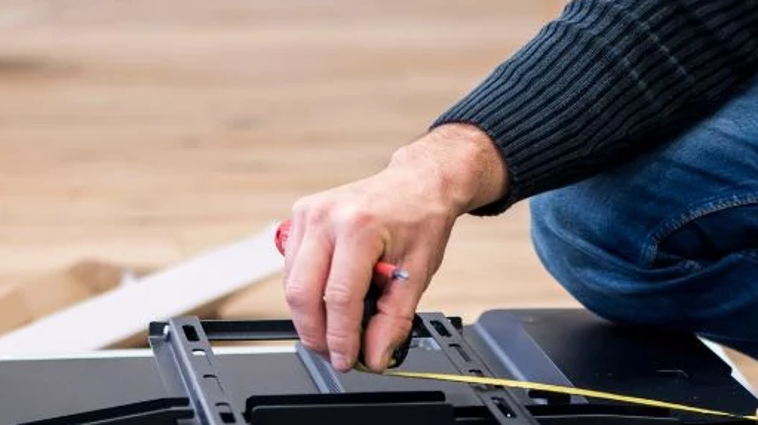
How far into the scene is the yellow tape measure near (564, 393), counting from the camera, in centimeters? It's about 195.1 cm away.
